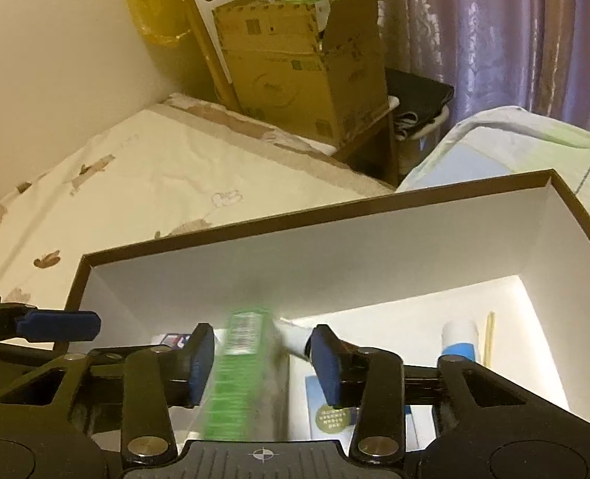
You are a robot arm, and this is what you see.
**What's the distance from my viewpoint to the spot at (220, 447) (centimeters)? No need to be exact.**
I'd estimate 6 centimeters.

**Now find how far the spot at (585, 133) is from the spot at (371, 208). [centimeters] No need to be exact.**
Estimated: 39 centimeters.

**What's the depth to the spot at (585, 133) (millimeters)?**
Depth: 394 millimeters.

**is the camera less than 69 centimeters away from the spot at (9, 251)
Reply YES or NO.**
NO.

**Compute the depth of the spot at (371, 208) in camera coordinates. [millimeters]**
Roughly 238 millimeters from the viewpoint.

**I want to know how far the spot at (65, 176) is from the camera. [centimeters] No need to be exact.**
116 centimeters or so.

